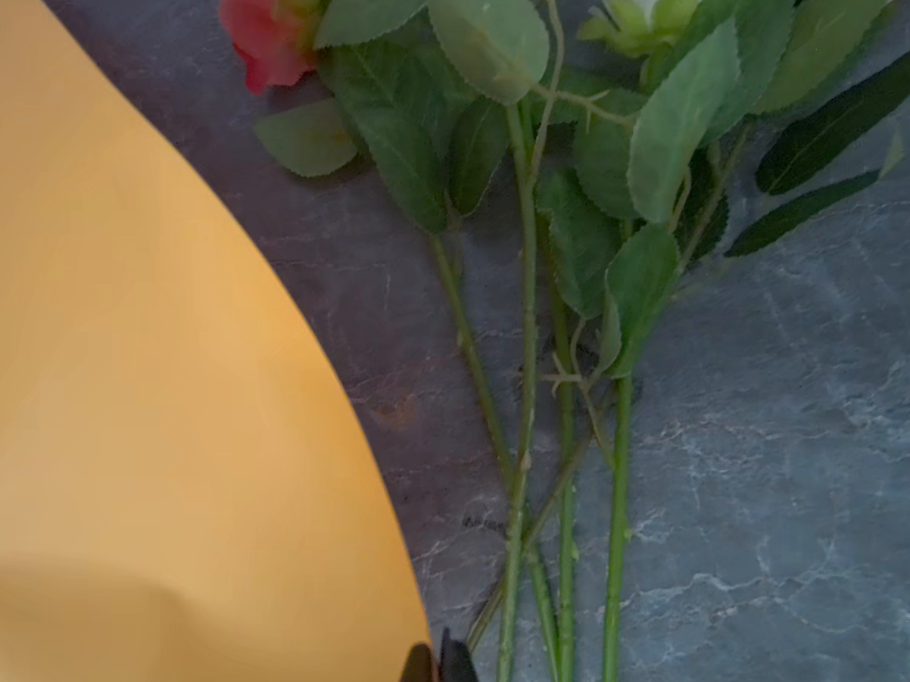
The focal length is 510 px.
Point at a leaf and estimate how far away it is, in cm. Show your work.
Pixel: (490, 28)
Edge pixels: (446, 52), (529, 1)
Size in pixels = √((529 − 446)² + (52 − 1)²) = 97 px
Actual size ≈ 3.2 cm
Distance from the camera = focal length × actual size / size in pixels = 510 × 3.2 / 97 = 16.8 cm
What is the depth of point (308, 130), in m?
0.238
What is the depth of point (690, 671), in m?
0.185
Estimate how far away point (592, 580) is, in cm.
19.6
